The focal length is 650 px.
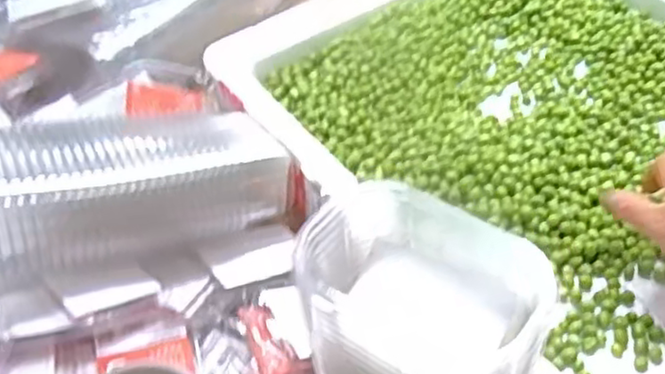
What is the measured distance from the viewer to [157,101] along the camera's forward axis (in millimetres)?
607

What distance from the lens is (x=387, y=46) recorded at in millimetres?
660

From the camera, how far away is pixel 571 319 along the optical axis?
44.8cm

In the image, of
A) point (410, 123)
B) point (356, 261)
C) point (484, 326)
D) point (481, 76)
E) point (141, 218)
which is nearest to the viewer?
point (484, 326)

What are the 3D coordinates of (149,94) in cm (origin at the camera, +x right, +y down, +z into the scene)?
(-15.3, -7.5, 60.5)

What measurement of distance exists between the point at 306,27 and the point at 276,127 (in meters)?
0.182

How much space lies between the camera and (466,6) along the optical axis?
2.395 ft

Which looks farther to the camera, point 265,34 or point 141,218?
point 265,34

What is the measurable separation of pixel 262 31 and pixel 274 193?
0.229 metres

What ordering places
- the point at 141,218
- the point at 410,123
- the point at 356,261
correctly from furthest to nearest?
the point at 410,123 → the point at 141,218 → the point at 356,261

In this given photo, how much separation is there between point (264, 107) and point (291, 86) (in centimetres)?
6.9

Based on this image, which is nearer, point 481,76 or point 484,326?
point 484,326

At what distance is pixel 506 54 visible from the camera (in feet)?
2.228

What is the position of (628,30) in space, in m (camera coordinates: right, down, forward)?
(0.304, -0.158, 0.657)

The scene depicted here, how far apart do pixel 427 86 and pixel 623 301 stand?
0.913ft

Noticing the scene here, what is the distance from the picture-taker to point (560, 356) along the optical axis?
0.431m

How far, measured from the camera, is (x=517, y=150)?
544 millimetres

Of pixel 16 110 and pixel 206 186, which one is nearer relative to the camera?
pixel 206 186

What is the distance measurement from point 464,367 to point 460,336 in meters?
0.017

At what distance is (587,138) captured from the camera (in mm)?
566

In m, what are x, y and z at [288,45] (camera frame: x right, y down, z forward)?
(-0.039, -0.139, 0.697)

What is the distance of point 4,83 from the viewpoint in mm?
611

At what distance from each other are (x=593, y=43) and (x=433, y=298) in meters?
0.435
